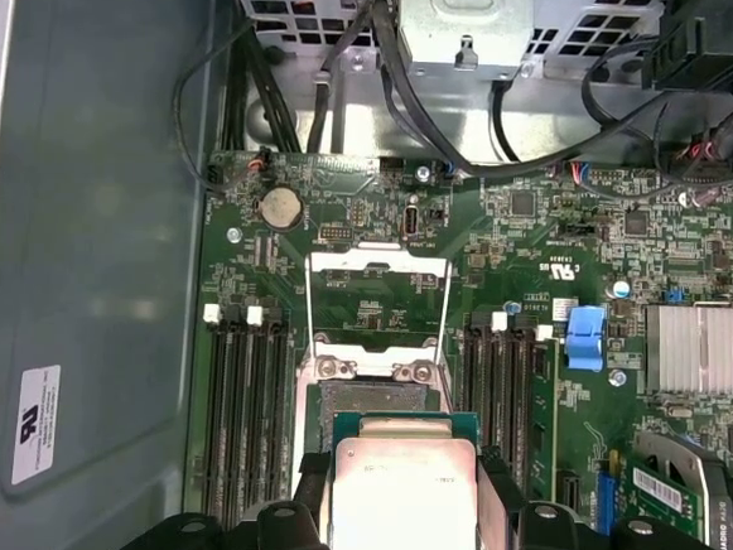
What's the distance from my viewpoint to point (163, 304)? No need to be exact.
around 22 cm
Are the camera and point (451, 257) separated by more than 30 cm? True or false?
false
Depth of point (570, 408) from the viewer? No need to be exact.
around 24 cm
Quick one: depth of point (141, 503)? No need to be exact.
around 21 cm
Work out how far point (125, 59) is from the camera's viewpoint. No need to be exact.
around 17 cm
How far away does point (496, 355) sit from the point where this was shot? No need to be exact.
around 24 cm
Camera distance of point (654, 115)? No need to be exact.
around 25 cm
